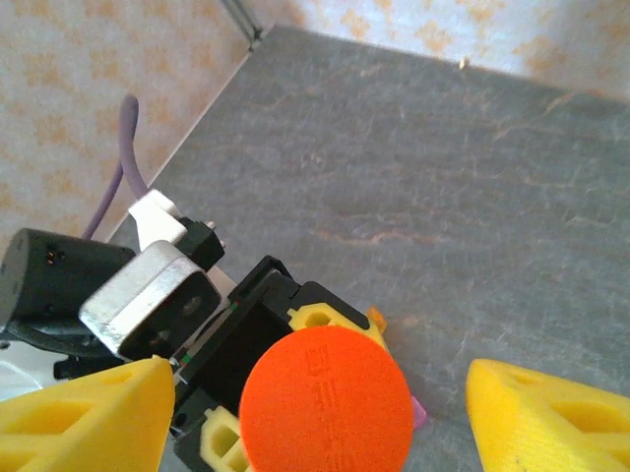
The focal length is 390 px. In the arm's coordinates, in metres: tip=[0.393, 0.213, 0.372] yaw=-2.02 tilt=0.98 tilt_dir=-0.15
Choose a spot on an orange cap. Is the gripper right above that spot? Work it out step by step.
Orange cap: at (327, 401)
Where the gripper would land: (345, 383)
Error right in the image ~ -0.005 m
Error up in the image ~ -0.005 m
Image right, in the arm's axes = (cos(yaw), sin(yaw)) = (cos(-2.02), sin(-2.02)) = (-0.434, -0.901)
Image up, in the arm's axes = (-sin(yaw), cos(yaw)) = (0.901, -0.434)
Move = error right * image right + error up * image up = -0.005 * (-0.434, -0.901) + (-0.005) * (0.901, -0.434) = (-0.002, 0.007) m
New position = tip + move = (0.393, 0.213) + (-0.002, 0.007) = (0.391, 0.220) m
Distance to move = sqrt((-0.002)**2 + 0.007**2) = 0.007 m
Lined up (within 0.02 m)? 0.007 < 0.02, so yes
